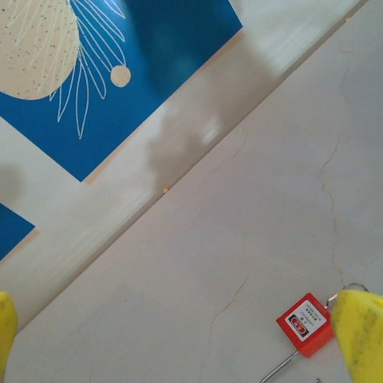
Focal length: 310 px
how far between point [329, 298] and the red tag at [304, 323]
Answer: Roughly 0.042 m.
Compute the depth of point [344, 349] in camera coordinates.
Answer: About 0.092 m from the camera.
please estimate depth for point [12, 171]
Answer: The depth is 0.525 m.
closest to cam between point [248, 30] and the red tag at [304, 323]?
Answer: The red tag at [304, 323] is in front.
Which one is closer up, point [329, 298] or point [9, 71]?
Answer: It looks like point [329, 298] is nearer.
